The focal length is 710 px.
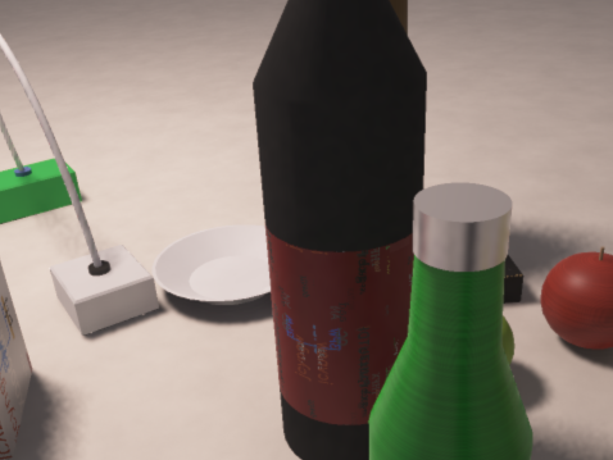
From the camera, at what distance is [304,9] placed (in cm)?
33.0

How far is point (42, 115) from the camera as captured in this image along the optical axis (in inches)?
22.60

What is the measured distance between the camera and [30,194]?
0.788m

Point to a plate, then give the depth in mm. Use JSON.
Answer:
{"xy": [217, 265], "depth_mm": 662}

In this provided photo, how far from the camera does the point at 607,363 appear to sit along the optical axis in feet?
1.683

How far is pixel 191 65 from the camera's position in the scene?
1.408 meters

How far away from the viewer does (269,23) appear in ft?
5.750

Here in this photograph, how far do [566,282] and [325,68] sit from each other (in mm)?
276

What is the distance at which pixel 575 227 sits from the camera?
703 mm

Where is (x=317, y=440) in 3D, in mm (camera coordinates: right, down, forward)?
(7, 127, 422)

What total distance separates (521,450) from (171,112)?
3.184 feet

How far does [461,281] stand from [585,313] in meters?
0.313

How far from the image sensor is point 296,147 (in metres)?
0.339

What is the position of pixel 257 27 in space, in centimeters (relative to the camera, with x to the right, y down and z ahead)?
(-12.0, -48.9, 171.9)

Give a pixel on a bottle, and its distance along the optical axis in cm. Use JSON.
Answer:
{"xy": [452, 397], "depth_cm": 23.6}
